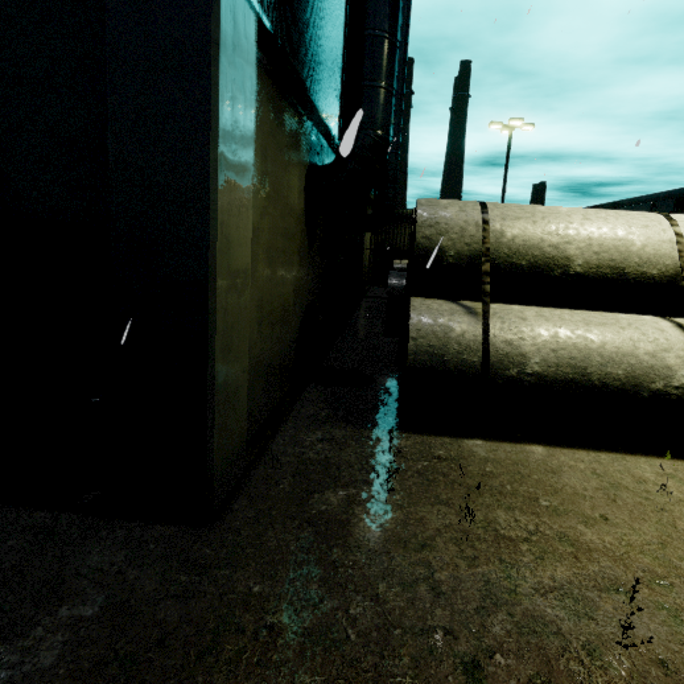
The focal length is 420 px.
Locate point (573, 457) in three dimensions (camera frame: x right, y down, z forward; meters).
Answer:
(3.35, 1.65, 6.08)

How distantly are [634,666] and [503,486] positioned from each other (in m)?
2.24

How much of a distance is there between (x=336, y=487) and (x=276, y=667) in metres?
2.14

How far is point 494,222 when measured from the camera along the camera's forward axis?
22.6ft

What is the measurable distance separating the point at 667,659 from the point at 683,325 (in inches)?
200

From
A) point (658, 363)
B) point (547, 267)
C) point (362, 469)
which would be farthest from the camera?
point (547, 267)

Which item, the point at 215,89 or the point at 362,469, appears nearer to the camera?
the point at 215,89

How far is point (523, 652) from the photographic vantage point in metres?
3.19

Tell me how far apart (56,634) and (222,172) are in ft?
12.2

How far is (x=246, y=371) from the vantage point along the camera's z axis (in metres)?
4.98

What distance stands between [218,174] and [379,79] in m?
5.08

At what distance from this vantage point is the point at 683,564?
4095 mm

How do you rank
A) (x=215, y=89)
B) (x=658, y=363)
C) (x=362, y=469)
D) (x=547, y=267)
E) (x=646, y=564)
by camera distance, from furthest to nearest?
(x=547, y=267) > (x=658, y=363) > (x=362, y=469) > (x=646, y=564) > (x=215, y=89)

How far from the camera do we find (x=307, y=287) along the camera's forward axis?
887cm

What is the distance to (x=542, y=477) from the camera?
18.1 feet

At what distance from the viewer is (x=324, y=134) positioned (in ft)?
28.3

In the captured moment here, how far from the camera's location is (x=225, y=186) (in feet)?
12.6

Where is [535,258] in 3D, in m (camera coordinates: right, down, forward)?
(3.20, -1.40, 6.73)

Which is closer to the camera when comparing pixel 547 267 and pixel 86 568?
pixel 86 568

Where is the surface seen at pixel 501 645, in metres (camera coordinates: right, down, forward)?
(1.18, 2.22, 3.24)

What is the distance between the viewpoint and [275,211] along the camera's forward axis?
6.14m

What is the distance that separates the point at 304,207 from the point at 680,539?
7.21 metres

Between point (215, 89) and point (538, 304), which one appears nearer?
point (215, 89)
